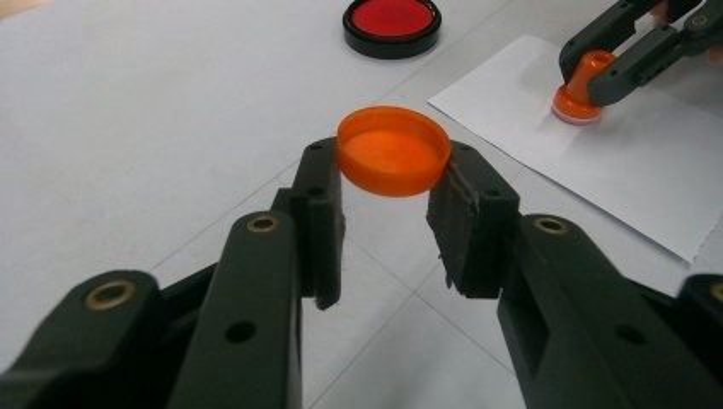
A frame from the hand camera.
distant one of the paper at x=638, y=162, the orange cap at x=393, y=144 = The paper.
3D distance between the orange cap at x=393, y=144 and the paper at x=638, y=162 = 15cm.
the orange cap at x=393, y=144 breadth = 3cm.
